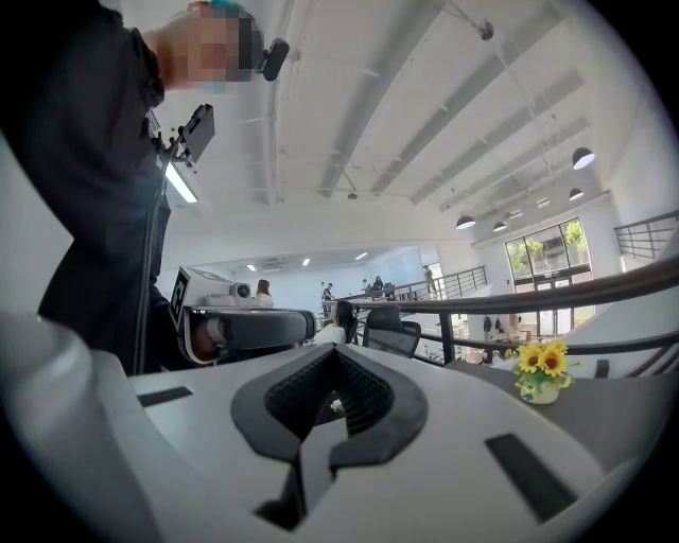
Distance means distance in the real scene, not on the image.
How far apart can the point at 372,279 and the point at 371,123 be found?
5.239 meters

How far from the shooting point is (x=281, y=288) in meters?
5.927

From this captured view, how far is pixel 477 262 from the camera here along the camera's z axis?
539.6 centimetres

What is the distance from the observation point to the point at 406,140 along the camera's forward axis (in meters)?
2.533

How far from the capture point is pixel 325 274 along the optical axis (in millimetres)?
6253

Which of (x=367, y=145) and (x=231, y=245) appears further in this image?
(x=231, y=245)

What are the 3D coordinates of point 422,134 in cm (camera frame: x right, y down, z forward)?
(166.8, -261.7, 236.6)

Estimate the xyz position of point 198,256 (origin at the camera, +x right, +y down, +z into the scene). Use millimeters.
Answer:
(-2882, -244, 2722)

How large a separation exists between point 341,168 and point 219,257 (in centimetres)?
306.7

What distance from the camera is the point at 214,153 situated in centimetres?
177.3

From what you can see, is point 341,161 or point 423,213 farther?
point 423,213

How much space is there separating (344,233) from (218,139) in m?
3.053

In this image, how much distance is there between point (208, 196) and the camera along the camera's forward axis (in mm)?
2577

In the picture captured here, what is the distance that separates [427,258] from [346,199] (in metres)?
3.797

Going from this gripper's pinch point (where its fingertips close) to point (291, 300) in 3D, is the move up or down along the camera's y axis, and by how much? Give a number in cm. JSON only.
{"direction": "down", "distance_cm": 120.6}

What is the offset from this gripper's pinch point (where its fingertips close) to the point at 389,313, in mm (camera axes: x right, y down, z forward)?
(353, 248, 899)

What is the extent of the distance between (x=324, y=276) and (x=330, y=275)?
25.3 cm

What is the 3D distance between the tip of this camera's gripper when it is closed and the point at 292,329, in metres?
0.031

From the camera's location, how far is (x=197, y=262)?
268.8 cm

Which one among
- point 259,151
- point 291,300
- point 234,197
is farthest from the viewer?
point 291,300

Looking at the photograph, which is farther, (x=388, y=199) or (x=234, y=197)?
(x=388, y=199)

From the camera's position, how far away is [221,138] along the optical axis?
1.589 m

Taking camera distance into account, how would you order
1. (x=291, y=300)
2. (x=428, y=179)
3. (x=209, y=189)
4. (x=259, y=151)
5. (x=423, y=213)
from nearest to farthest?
1. (x=259, y=151)
2. (x=209, y=189)
3. (x=428, y=179)
4. (x=423, y=213)
5. (x=291, y=300)

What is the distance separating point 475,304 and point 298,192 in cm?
370.5

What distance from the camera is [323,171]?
2.992m

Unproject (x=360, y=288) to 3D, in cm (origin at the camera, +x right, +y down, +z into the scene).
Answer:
(90.4, 84.1, 627.2)

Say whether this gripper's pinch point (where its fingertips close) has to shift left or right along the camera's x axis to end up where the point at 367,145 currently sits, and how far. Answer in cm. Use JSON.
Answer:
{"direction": "right", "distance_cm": 58.7}
